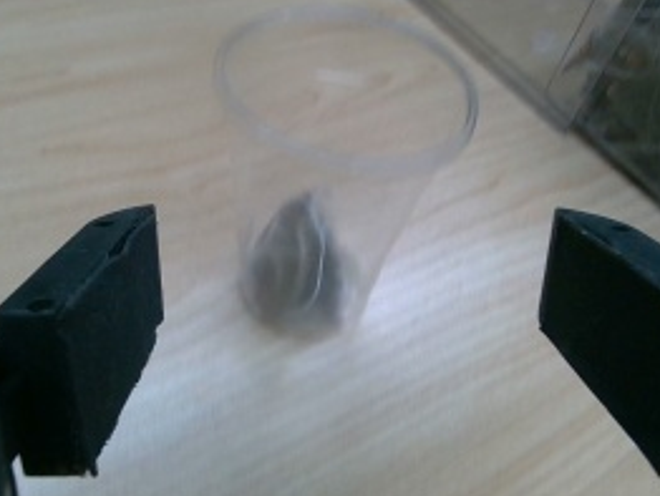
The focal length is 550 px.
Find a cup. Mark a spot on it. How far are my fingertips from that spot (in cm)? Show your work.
Where the fingertips would meet: at (344, 245), depth ≈ 11.4 cm
Cup: at (346, 91), depth ≈ 18.1 cm
Forward = object depth − fingertip depth = 18.1 − 11.4 = 6.7 cm
Right of the fingertips ≈ 0.7 cm
Down from the fingertips ≈ -4.6 cm
Total distance = √(forward² + right² + down²) = √(6.7² + 0.7² + (-4.6)²) = 8.2 cm
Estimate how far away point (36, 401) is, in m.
0.069
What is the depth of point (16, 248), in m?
0.207
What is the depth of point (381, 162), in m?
0.123
